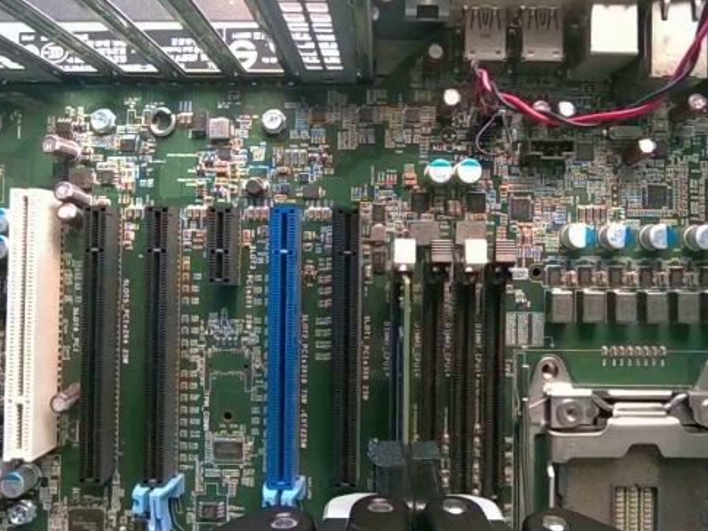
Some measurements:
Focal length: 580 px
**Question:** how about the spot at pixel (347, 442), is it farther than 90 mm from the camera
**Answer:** yes

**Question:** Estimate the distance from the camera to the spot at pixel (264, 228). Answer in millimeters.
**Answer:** 196

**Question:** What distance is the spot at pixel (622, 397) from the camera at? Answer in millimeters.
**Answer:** 187

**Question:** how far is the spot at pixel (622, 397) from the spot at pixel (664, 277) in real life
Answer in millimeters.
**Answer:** 42

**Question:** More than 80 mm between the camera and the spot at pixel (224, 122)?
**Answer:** yes

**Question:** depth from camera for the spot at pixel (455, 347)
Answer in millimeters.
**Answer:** 191

